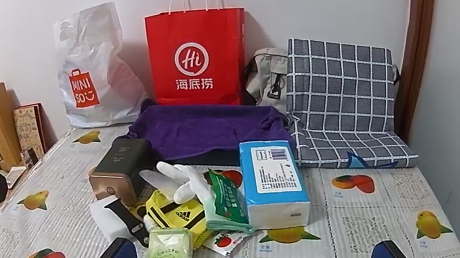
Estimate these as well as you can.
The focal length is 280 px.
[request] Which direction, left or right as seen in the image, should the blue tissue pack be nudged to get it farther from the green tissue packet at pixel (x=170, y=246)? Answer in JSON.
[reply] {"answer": "right"}
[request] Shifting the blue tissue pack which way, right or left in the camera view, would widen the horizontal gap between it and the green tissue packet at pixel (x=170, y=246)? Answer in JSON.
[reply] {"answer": "right"}
